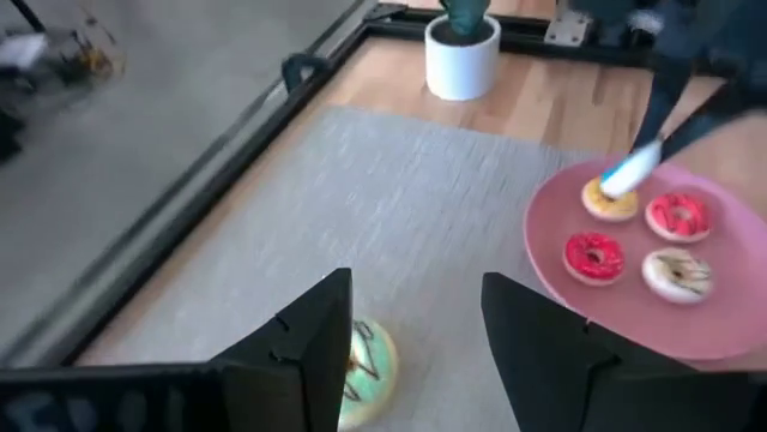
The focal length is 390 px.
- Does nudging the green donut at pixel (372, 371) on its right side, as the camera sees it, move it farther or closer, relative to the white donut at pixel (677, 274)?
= farther
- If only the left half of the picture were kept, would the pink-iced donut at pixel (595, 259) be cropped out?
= yes
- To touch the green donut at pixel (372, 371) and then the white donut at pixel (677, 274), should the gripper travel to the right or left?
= right
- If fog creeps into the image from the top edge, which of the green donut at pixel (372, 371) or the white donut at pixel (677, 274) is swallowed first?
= the white donut
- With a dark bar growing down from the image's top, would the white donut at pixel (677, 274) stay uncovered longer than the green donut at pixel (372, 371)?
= no
